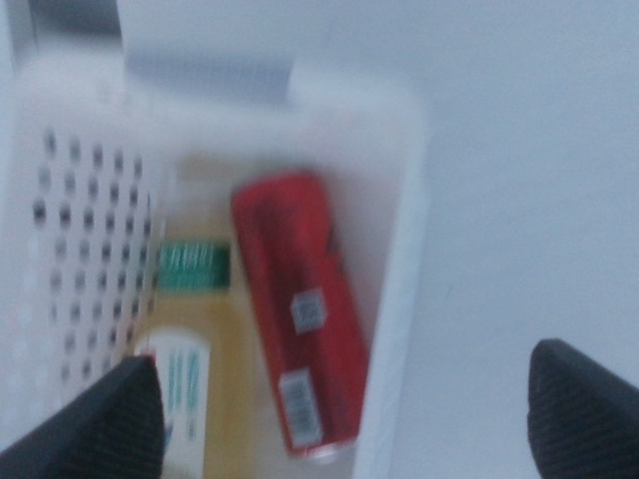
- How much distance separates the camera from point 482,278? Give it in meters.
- ~0.340 m.
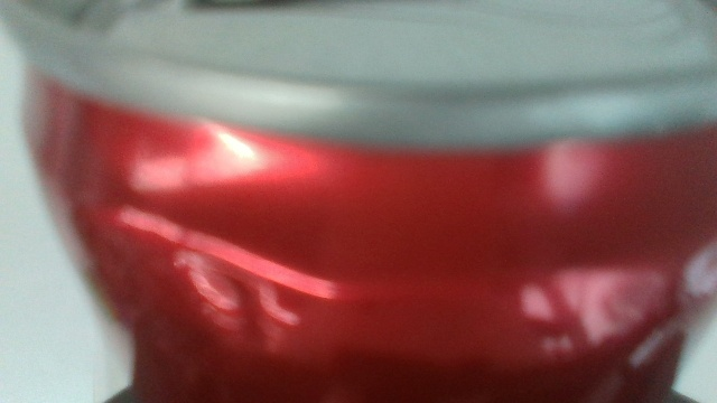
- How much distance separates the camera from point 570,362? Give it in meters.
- ~0.084 m.
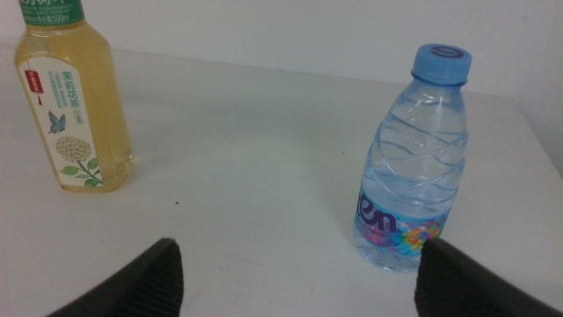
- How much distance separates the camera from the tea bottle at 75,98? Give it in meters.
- ~0.302 m.
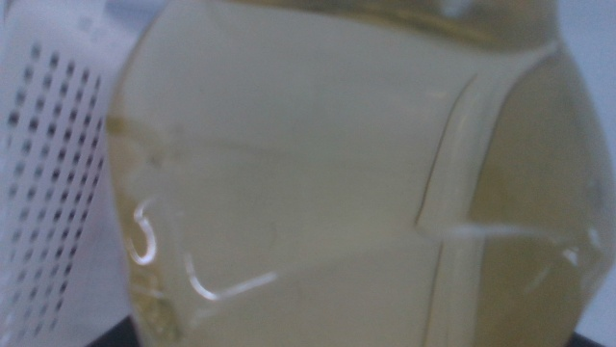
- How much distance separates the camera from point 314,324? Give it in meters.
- ~0.159 m.
